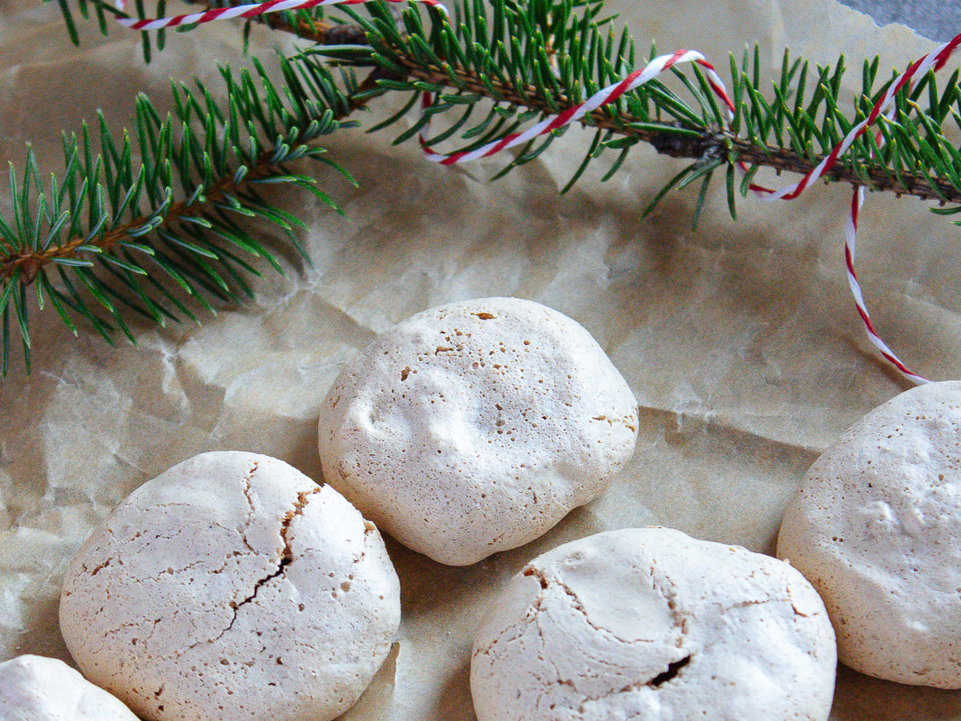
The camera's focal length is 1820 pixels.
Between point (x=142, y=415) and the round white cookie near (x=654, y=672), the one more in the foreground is the round white cookie near (x=654, y=672).
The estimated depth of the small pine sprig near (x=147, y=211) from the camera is twelve inches.
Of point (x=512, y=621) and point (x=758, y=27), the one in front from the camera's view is point (x=512, y=621).
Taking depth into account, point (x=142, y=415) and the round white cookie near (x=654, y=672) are four inches apart.
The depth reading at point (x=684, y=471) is twelve inches.
